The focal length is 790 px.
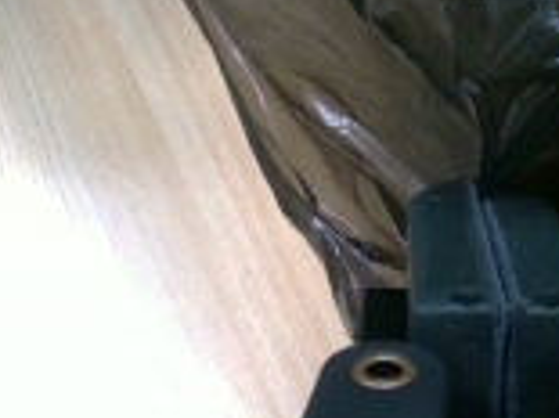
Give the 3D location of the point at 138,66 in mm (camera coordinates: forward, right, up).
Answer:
(261, -44, 46)

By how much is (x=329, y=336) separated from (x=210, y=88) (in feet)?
0.30

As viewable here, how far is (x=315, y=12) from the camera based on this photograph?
0.11 m

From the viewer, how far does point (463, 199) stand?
0.333 feet

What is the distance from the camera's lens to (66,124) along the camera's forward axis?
25.6cm

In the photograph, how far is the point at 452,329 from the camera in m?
0.08

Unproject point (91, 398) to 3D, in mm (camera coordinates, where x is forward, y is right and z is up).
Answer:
(216, -48, -50)

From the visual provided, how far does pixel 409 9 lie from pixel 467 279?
1.28 inches

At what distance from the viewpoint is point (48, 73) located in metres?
0.27

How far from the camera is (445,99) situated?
95 millimetres

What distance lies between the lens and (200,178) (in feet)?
0.79

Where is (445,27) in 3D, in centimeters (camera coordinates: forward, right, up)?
(8.8, 1.9, 2.1)

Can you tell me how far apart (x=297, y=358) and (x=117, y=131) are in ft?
0.31

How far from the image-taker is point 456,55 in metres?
0.09

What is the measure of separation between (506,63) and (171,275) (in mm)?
156

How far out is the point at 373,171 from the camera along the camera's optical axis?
0.12 metres

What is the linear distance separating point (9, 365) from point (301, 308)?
0.08m

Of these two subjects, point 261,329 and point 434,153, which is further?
point 261,329

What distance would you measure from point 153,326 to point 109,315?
1.3 cm
